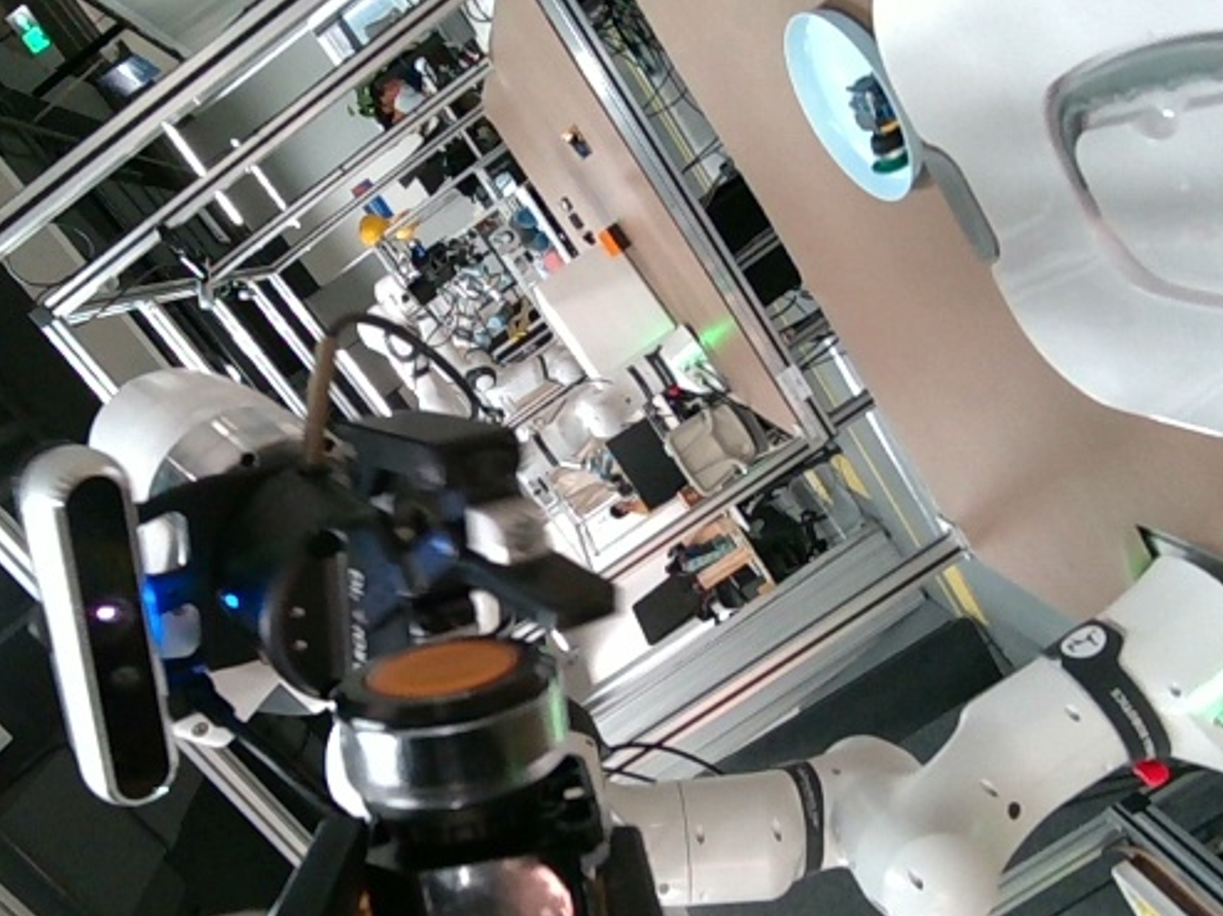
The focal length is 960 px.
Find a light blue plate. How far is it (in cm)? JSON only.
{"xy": [829, 50], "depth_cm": 82.6}
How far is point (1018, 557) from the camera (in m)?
1.284
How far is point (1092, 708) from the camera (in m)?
0.804
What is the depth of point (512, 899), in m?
0.136
